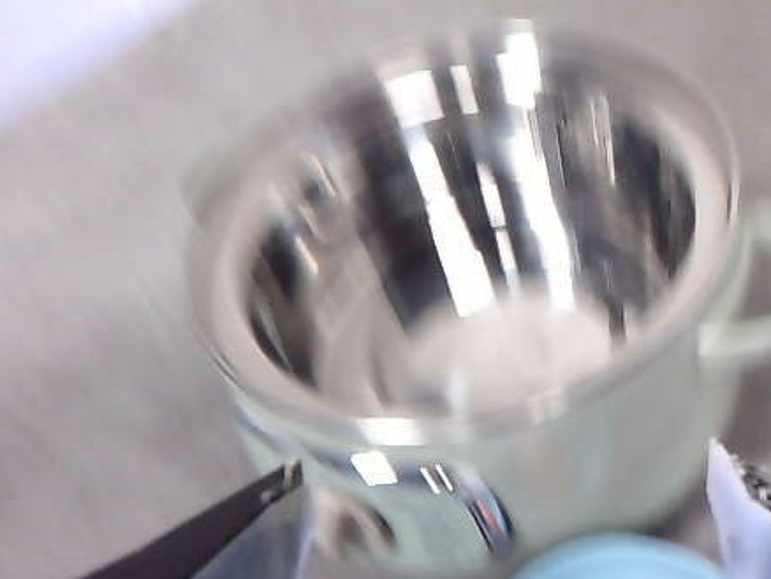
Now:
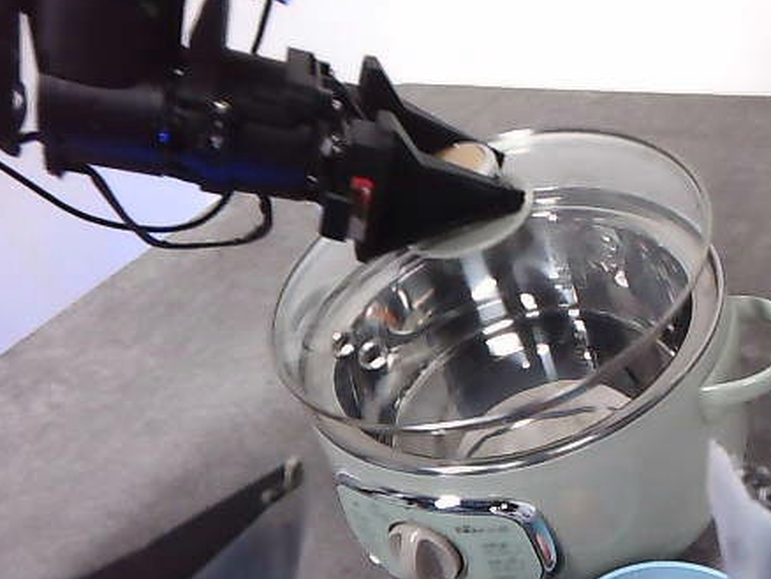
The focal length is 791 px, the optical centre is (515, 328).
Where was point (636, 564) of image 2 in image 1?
[600, 538]
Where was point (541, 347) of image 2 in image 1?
[503, 252]
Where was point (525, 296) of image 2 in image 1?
[487, 191]
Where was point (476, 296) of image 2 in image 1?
[423, 186]
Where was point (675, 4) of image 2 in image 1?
out of view
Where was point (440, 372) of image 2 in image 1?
[379, 277]
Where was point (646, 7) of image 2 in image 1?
out of view
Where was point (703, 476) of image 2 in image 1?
[690, 440]
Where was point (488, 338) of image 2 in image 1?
[439, 238]
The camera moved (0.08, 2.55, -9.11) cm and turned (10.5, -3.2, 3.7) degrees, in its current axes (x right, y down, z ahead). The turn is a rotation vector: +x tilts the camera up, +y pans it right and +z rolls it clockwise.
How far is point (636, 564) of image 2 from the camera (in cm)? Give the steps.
Same point in image 1: (600, 538)
Lens distortion: small
With the camera's turn undone = (600, 538) rotated by (-10.5, 3.2, -3.7) degrees = (672, 697)
Disparity in y = 697 − 564 = 133 px
Pixels from centre = 697 − 328 = 369 px
Depth = (focal length × move down − pixels from centre × move ahead) ÷ disparity = (791 × 2.55 − 369 × (-9.11)) ÷ 133 = (2017.05 − (-3361.59)) ÷ 133 = 5378.64 ÷ 133 = 40.4 cm
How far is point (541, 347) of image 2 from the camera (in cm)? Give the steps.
Same point in image 1: (503, 252)
Lens distortion: small
With the camera's turn undone = (503, 252) rotated by (-10.5, 3.2, -3.7) degrees = (547, 397)
Disparity in y = 397 − 347 = 50 px
Pixels from centre = 397 − 328 = 69 px
Depth = (focal length × move down − pixels from centre × move ahead) ÷ disparity = (791 × 2.55 − 69 × (-9.11)) ÷ 50 = (2017.05 − (-628.59)) ÷ 50 = 2645.64 ÷ 50 = 52.9 cm
